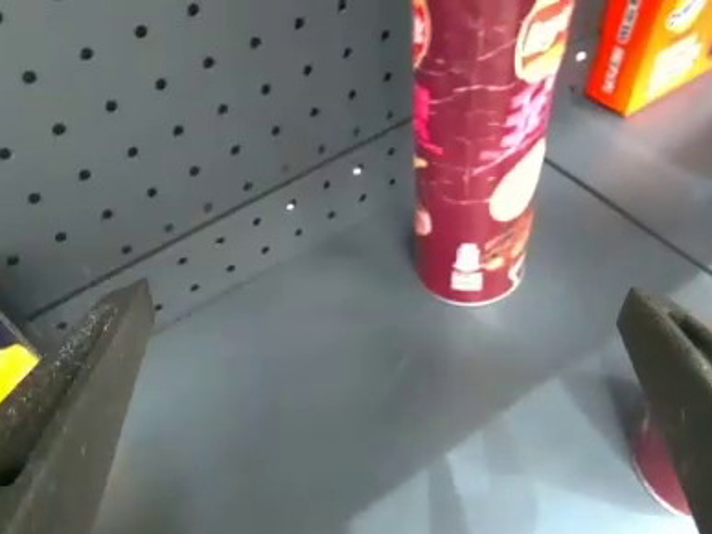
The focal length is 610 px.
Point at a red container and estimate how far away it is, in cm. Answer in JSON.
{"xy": [488, 45], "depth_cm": 22.8}
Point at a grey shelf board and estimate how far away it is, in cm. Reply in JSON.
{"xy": [378, 494], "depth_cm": 29.3}
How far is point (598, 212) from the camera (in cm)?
38.8
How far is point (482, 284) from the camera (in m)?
0.336
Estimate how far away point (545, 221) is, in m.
0.390
